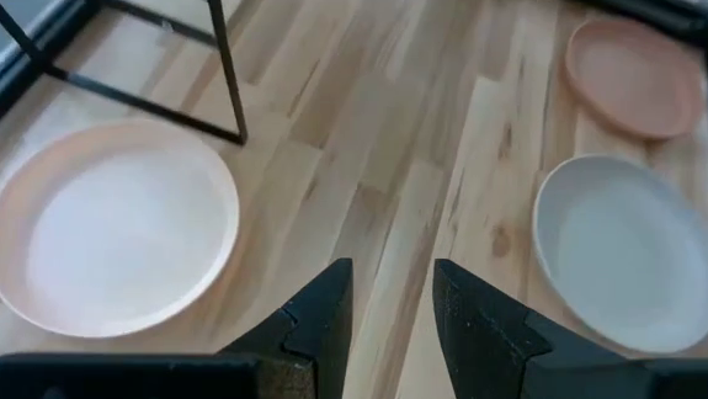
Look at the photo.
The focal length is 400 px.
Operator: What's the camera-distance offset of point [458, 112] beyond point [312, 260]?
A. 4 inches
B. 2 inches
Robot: A
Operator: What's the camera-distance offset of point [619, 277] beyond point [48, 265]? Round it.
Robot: 3 inches
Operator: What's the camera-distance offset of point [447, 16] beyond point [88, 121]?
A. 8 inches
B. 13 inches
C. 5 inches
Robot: C
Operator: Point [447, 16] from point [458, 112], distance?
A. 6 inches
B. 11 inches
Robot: A
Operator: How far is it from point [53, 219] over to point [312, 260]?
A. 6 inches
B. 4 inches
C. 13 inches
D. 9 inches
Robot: D
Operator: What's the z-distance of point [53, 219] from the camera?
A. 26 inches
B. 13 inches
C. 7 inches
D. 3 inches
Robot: B
